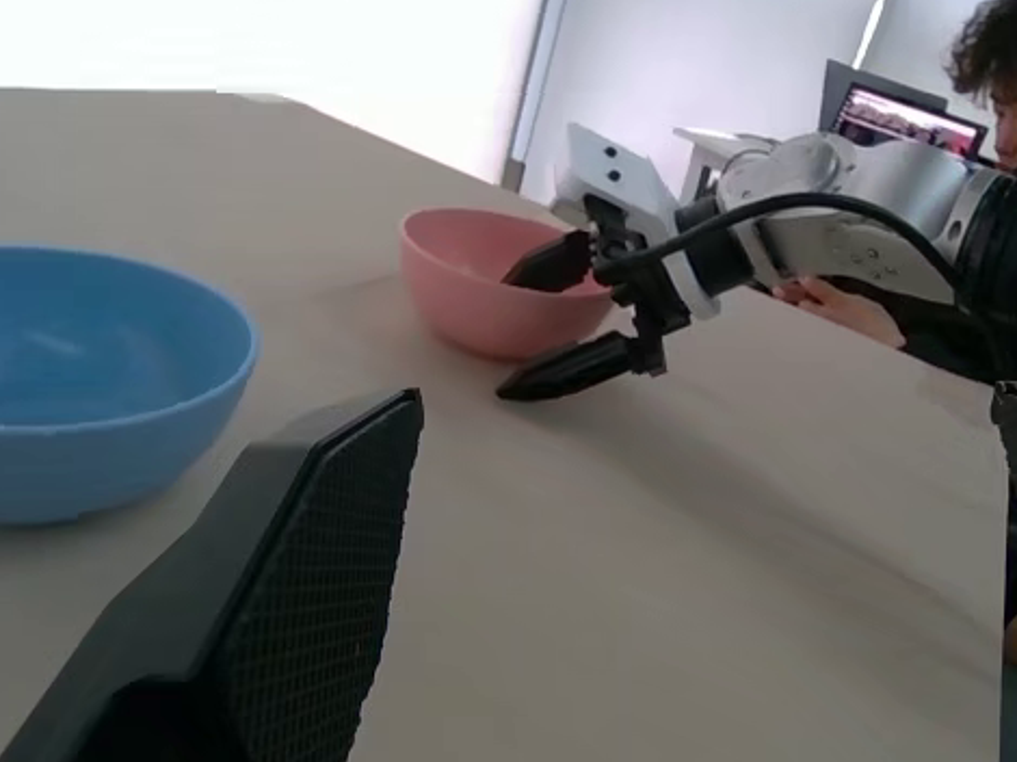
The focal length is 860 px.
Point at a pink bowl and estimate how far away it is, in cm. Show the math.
Location: (481, 323)
Edge pixels: (404, 270), (611, 305)
Size in pixels = sqrt((611 - 404)**2 + (305 - 270)**2) = 210 px
Real size ~ 11.1 cm
Depth = focal length * real size / size in pixels = 860 * 11.1 / 210 = 45.5 cm
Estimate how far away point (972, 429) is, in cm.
59.3
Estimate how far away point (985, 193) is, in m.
0.348
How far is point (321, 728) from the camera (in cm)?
7.2
